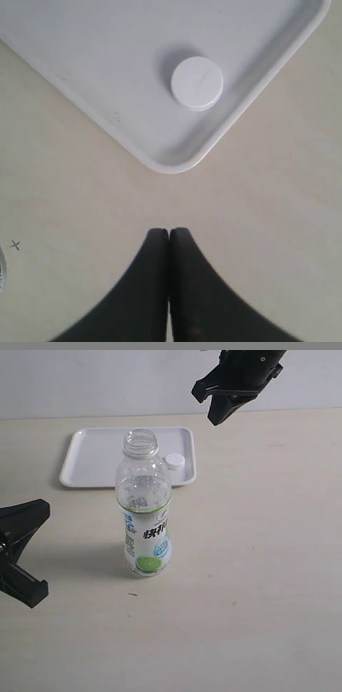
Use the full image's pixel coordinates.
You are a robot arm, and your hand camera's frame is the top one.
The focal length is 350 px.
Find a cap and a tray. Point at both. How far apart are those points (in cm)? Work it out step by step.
Cap: at (197, 83), depth ≈ 26.9 cm
Tray: at (82, 58), depth ≈ 29.1 cm
Offset in the image plane ≈ 9.6 cm
Depth offset = 29.1 − 26.9 = 2.2 cm
Straight-line distance = √(offset in the image plane² + depth offset²) = √(9.6² + 2.2²) = 9.8 cm
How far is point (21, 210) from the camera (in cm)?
29.2
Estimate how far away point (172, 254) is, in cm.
9.8
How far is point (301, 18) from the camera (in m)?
0.27
